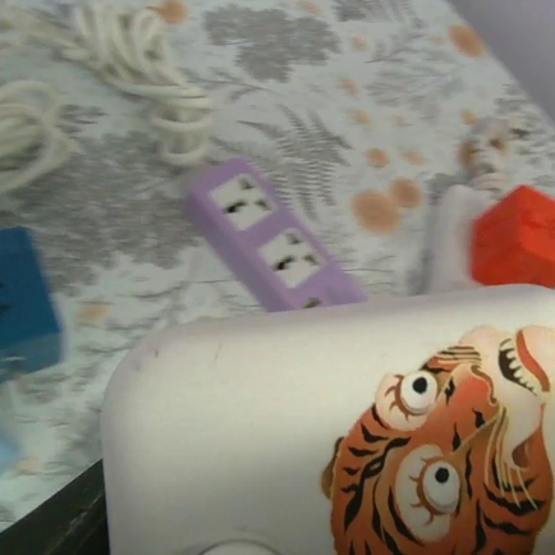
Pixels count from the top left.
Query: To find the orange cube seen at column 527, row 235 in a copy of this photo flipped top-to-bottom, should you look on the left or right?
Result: right
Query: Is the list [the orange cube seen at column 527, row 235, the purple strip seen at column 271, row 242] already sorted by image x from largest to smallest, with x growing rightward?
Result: yes
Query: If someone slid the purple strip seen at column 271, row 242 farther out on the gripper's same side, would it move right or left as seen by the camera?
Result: left
